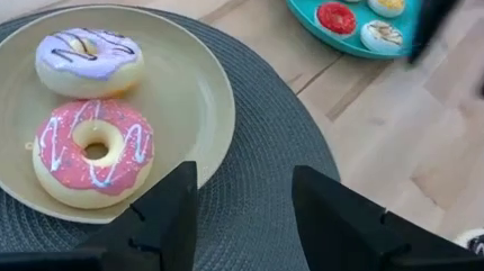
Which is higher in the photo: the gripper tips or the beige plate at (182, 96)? In the photo, the beige plate at (182, 96) appears higher than the gripper tips.
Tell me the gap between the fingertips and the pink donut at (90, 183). The gap is 16.3 cm.
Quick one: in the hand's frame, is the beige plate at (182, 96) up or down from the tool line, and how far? The gripper should go 3.9 cm down.
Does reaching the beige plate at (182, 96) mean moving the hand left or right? Easy: left.
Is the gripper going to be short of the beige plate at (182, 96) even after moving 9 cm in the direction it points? Yes.
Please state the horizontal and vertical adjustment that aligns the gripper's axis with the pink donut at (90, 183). Go 9.4 cm left and 6.9 cm down.
